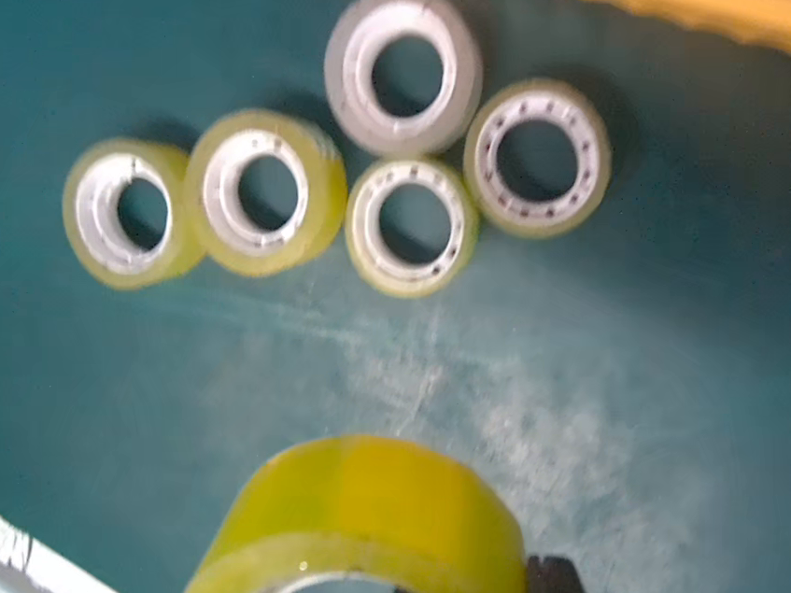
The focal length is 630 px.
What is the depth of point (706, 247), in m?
0.19
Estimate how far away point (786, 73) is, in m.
0.18
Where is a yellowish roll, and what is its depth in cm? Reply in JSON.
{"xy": [115, 164], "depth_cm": 20.4}
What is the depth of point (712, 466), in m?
0.20
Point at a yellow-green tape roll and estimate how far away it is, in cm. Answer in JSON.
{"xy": [388, 273], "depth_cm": 19.4}
